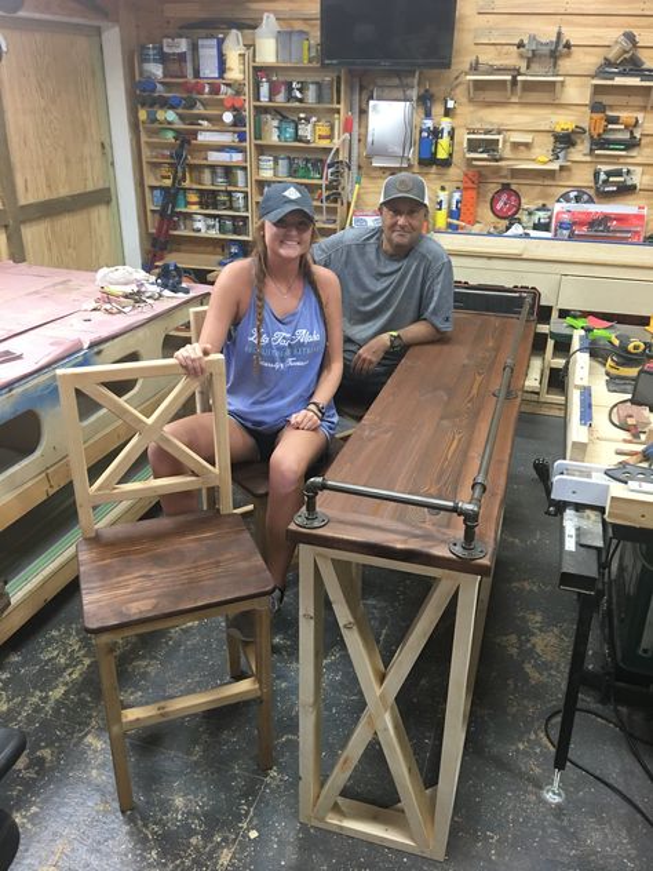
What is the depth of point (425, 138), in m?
4.168
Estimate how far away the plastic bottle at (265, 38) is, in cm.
418.8
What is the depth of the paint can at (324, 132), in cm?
432.0
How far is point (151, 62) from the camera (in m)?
4.520
